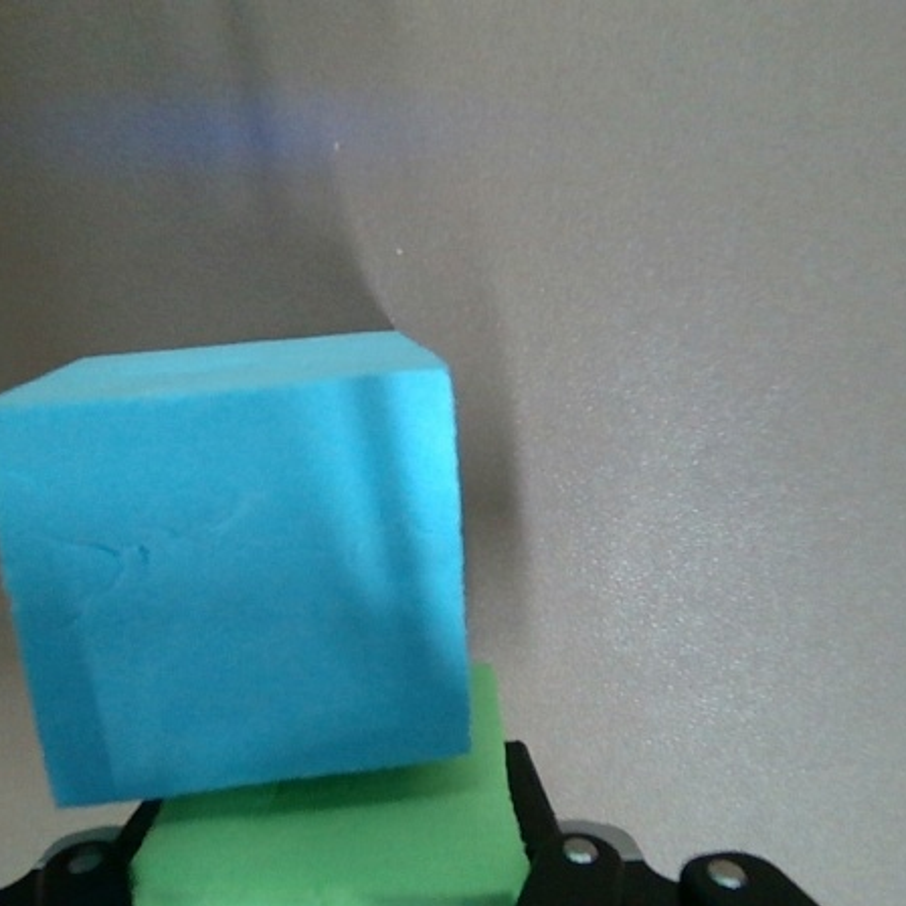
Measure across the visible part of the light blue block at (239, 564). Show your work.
True size: about 5.9 cm
Edge pixels: (7, 590), (459, 540)
Apparent size = sqrt((459 - 7)^2 + (590 - 540)^2) = 455 px
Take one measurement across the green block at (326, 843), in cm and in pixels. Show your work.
True size: about 5.6 cm
Edge pixels: (135, 878), (511, 810)
Apparent size = sqrt((511 - 135)^2 + (878 - 810)^2) = 382 px
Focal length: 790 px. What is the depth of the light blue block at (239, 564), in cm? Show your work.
Distance = focal length * true size / apparent size = 790 * 5.9 / 455 = 10.2 cm
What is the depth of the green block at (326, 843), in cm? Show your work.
Distance = focal length * true size / apparent size = 790 * 5.6 / 382 = 11.6 cm
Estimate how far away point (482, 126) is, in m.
0.148
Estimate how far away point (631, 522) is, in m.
0.169
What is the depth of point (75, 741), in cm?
10.7
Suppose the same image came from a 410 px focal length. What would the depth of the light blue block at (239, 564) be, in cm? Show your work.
Distance = focal length * true size / apparent size = 410 * 5.9 / 455 = 5.3 cm
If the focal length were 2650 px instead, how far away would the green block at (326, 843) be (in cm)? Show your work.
Distance = focal length * true size / apparent size = 2650 * 5.6 / 382 = 38.8 cm
